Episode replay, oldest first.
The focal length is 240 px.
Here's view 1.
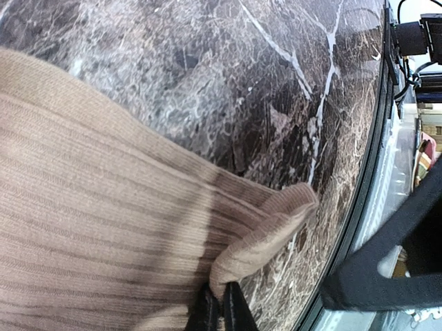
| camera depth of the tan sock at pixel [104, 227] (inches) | 2.5 |
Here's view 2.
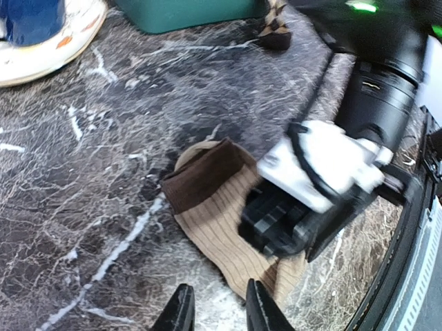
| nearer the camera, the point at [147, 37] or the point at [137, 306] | point at [137, 306] |
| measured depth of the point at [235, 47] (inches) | 11.5 |
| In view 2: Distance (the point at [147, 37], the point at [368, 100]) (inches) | 10.0 |
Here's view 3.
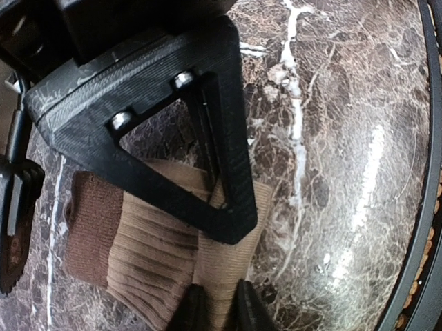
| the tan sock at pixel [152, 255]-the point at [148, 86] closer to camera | point at [148, 86] |
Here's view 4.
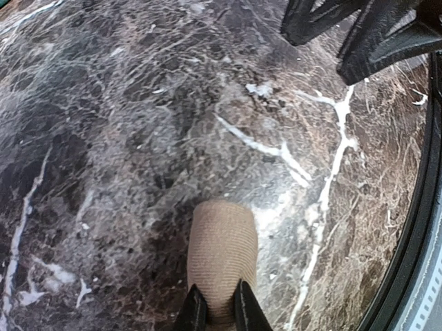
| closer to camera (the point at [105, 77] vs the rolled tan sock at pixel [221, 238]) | rolled tan sock at pixel [221, 238] |
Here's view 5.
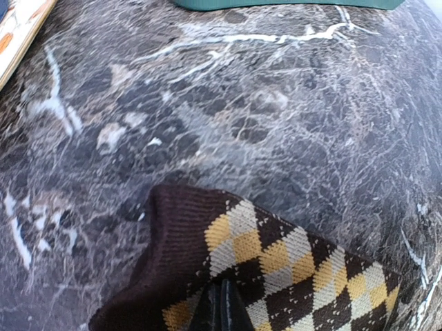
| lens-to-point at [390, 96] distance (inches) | 6.0 |
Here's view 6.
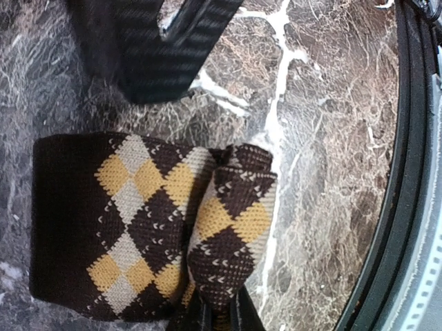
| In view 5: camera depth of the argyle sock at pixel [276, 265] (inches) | 3.7 |
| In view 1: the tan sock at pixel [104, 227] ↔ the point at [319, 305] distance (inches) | 7.9 |
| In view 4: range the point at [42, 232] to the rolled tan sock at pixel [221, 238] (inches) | 3.8 |
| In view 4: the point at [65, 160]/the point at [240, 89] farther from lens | point at [240, 89] |
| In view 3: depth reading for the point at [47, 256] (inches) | 5.7 |
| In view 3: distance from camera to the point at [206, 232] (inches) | 3.3 |
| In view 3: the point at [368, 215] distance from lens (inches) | 3.8 |
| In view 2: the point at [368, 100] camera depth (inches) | 4.9 |
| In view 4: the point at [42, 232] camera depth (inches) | 4.0 |
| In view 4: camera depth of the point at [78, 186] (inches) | 4.3 |
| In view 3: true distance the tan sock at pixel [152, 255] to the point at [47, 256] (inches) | 4.2 |
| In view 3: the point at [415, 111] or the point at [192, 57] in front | point at [192, 57] |
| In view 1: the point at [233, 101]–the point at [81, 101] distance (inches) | 2.4 |
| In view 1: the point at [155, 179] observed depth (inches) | 2.9 |
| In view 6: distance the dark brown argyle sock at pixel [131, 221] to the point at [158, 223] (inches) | 0.5 |
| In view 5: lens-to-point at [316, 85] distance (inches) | 5.4 |
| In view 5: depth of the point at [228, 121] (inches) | 4.7 |
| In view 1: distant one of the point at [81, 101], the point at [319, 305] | point at [319, 305] |
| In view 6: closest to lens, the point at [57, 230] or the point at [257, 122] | point at [57, 230] |
